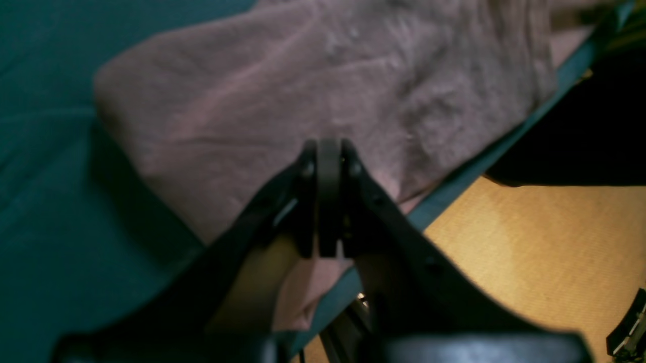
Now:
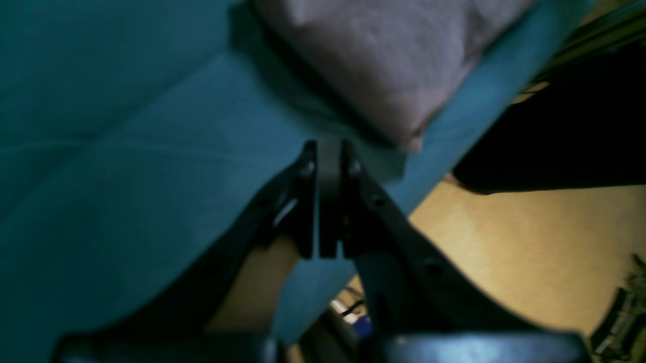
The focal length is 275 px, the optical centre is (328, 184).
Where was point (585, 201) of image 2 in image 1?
[621, 198]
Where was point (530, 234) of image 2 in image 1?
[558, 230]
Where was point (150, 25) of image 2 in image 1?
out of view
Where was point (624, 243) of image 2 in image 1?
out of view
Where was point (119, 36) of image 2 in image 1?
out of view
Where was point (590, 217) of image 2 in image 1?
[625, 215]
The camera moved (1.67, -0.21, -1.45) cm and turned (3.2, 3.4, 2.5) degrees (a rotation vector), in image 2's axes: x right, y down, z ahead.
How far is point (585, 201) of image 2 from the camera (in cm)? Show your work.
Match in image 1: (621, 198)
Lens distortion: too large to triangulate
Depth ~ 131.4 cm
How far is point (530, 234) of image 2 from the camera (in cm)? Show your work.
Match in image 1: (558, 230)
Lens distortion: small
Corrected for the turn = (558, 230) rotated by (-3.2, -3.4, -2.5) degrees = (536, 234)
Shift in x = 536 - 530 = 6 px, too small to triangulate
Depth ~ 120.4 cm
